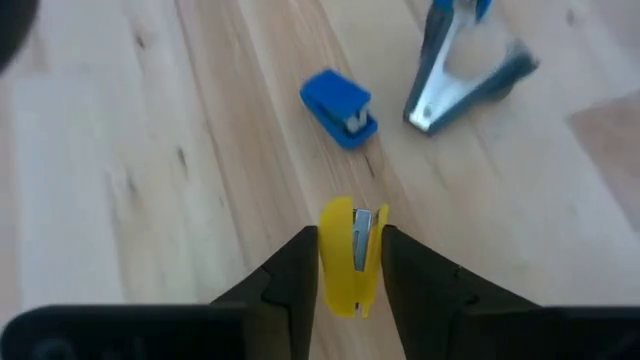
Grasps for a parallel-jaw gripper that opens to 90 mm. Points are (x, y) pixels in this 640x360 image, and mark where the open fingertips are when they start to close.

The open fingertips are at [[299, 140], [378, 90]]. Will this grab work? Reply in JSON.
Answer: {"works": true}

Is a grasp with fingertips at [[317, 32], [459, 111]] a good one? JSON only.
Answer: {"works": false, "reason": "misses"}

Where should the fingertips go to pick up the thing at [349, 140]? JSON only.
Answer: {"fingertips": [[304, 138], [371, 91]]}

